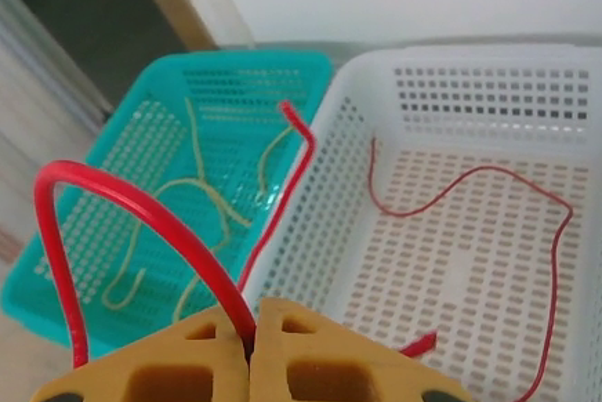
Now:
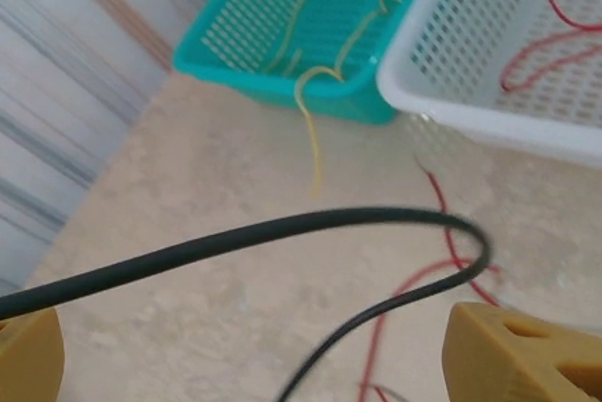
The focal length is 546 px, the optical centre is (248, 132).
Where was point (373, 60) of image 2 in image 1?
hidden
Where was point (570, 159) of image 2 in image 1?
out of view
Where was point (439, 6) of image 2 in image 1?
[271, 270]
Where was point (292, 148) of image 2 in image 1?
hidden
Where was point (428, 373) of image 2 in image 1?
out of view
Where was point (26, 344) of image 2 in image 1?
on the gripper
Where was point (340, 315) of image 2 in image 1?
out of view
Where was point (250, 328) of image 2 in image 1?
out of view
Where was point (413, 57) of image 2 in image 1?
hidden
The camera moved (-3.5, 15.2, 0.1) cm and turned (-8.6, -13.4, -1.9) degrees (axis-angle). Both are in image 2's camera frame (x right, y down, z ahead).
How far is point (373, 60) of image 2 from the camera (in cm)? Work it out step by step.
Match in image 1: hidden, so can't triangulate
Estimated depth ≈ 42.5 cm
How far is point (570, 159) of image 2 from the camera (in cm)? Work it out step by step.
Match in image 1: out of view, so can't triangulate
Estimated depth ≈ 39.9 cm
